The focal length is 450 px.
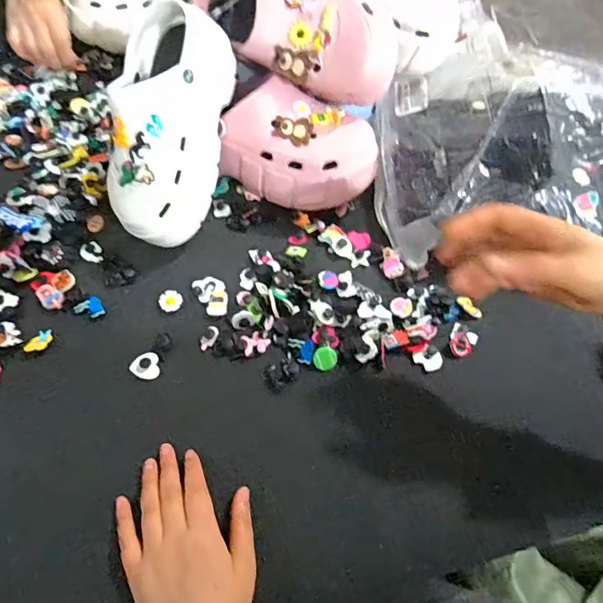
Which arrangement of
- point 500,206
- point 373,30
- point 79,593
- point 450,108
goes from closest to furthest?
point 500,206
point 79,593
point 373,30
point 450,108

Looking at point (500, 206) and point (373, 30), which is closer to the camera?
point (500, 206)

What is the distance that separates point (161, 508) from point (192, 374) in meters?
0.131

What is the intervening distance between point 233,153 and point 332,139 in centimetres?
11.9

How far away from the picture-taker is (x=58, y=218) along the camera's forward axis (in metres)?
0.527

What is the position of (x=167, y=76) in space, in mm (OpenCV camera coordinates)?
(-133, -224, 450)

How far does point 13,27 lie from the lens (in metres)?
0.624

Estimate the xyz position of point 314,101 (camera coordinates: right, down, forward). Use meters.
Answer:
(0.014, -0.230, 0.528)

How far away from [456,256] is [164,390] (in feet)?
0.972

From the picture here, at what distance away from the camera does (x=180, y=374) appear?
0.450 metres

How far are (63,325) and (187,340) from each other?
0.425 ft

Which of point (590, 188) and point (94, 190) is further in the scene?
point (94, 190)

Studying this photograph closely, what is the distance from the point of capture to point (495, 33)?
0.610 metres

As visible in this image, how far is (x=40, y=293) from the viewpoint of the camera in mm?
472

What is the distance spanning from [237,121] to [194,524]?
417 mm

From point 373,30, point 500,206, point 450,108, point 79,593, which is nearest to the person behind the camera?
point 500,206

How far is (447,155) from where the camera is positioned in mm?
508

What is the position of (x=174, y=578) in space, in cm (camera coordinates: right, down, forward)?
(-9.4, 20.4, 32.7)

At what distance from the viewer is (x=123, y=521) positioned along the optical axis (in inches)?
14.24

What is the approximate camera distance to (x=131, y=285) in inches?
19.64

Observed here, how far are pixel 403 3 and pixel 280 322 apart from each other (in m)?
0.387

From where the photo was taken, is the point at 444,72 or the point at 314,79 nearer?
the point at 314,79

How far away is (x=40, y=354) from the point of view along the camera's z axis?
440 mm
